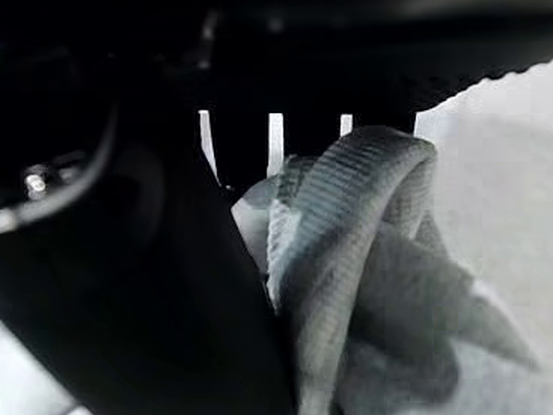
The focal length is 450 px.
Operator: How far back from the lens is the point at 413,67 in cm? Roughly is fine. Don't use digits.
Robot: seven centimetres
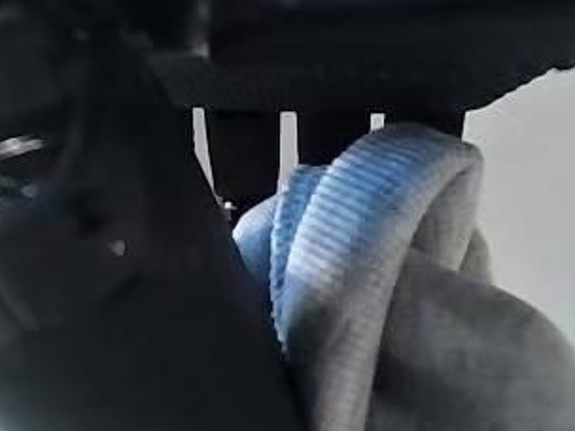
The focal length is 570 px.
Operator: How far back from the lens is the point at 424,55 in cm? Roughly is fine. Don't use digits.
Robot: seven centimetres
